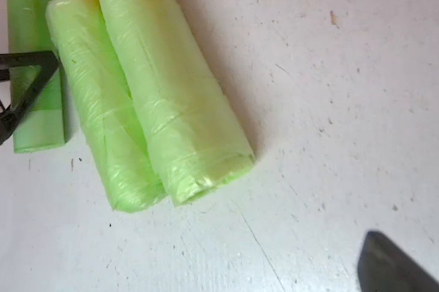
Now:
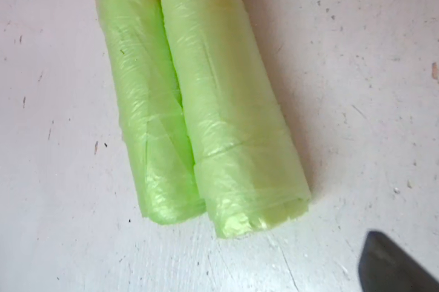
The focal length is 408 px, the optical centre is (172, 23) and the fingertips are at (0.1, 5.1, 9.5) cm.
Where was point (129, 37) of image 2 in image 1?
[78, 46]
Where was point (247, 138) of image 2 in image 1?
[185, 109]
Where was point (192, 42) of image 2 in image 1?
[129, 37]
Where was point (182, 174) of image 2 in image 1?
[139, 158]
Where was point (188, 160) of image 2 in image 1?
[142, 144]
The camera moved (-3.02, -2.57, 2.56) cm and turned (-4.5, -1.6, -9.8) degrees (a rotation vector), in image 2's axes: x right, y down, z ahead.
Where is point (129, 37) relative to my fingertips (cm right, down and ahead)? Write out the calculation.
Same point in image 1: (78, 46)
Lens distortion: small
With the camera's turn undone = (78, 46) rotated by (4.5, 1.6, 9.8) degrees = (90, -1)
Parallax in x = 90 - 129 = -39 px
Pixels from centre = 90 - 172 = -82 px
Depth = (focal length * move right - pixels from centre * move ahead) / parallax = (408 * (-3.02) - (-82) * 2.56) / (-39) = (-1232.16 - (-209.92)) / (-39) = -1022.24 / (-39) = 26.2 cm
Right of the camera = (x - centre x) * depth / focal length = (129 - 172) * 26.2 / 408 = -2.8 cm
Down from the camera = (y - centre y) * depth / focal length = (37 - 23) * 26.2 / 408 = 0.9 cm
Offset = (right, down, depth) - fingertips = (-2.8, 0.9, 26.2) - (0.1, 5.1, 9.5) = (-2.9, -4.2, 16.7) cm
Between the fingers? no
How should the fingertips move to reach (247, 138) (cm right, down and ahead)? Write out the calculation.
Same point in image 1: (185, 109)
Lens distortion: small
With the camera's turn undone = (185, 109) rotated by (4.5, 1.6, 9.8) degrees = (184, 78)
Parallax in x = 184 - 247 = -63 px
Pixels from centre = 184 - 172 = 12 px
Depth = (focal length * move right - pixels from centre * move ahead) / parallax = (408 * (-3.02) - 12 * 2.56) / (-63) = (-1232.16 - 30.72) / (-63) = -1262.88 / (-63) = 20.0 cm
Right of the camera: about 3.7 cm
Down from the camera: about 5.3 cm
Offset = (right, down, depth) - fingertips = (3.7, 5.3, 20.0) - (0.1, 5.1, 9.5) = (3.6, 0.2, 10.5) cm
Between the fingers? no
